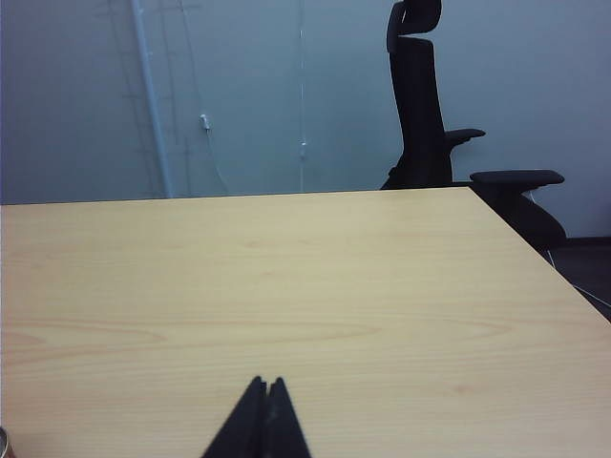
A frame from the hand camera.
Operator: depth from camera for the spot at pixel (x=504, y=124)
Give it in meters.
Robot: 1.867 meters.
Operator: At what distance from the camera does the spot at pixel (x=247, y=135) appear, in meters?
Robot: 1.905 meters.
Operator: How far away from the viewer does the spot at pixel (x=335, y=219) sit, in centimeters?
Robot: 63.6 centimeters.
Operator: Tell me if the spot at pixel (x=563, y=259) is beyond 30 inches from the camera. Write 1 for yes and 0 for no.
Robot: 1
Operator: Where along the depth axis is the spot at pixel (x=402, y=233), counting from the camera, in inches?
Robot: 22.9 inches.
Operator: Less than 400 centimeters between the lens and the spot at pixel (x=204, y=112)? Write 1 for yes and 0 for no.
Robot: 1
